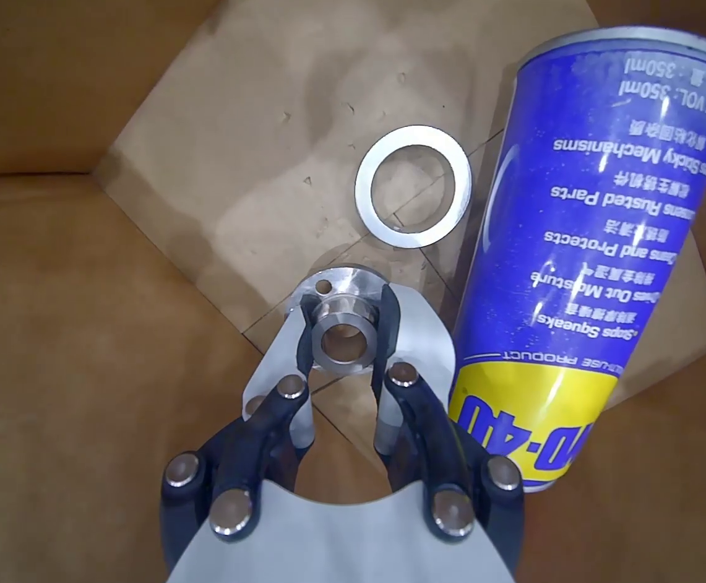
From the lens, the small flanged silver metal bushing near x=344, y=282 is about 13.4 cm away.
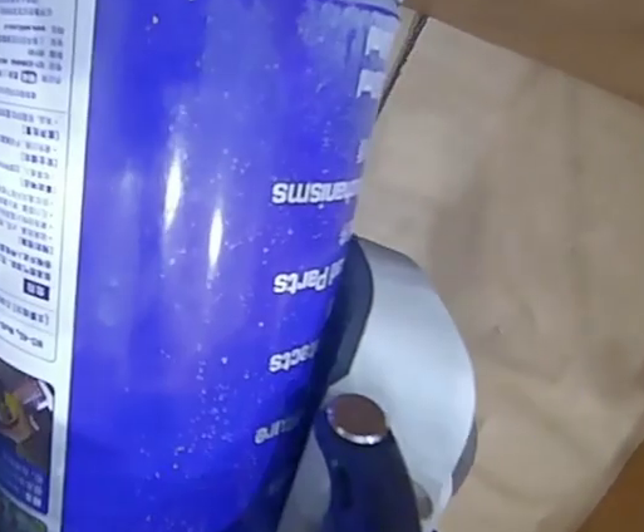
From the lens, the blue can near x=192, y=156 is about 7.0 cm away.
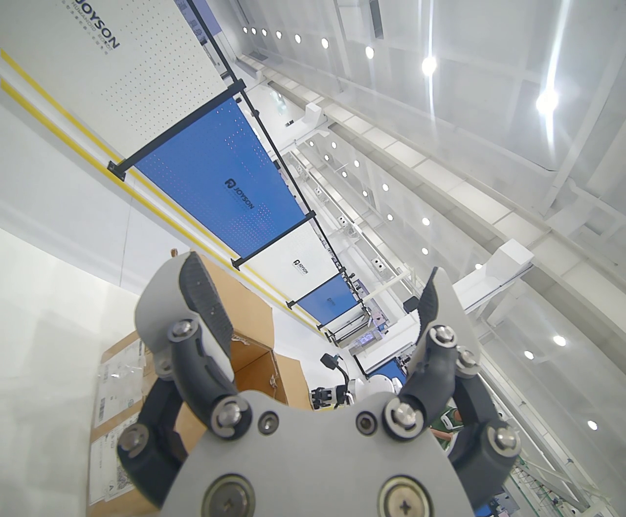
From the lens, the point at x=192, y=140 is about 182.8 cm away.
